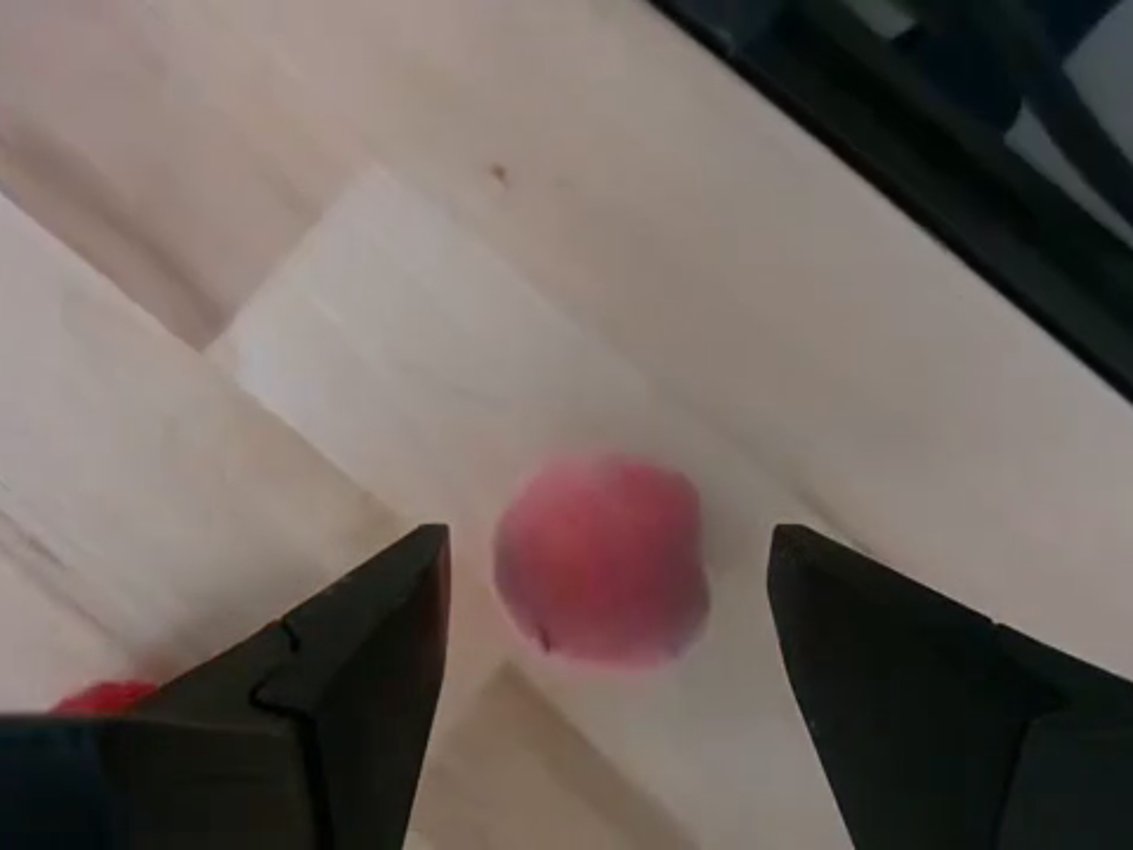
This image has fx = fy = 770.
> the red ball at pixel [600, 527], width
Answer in cm.
About 3.3 cm
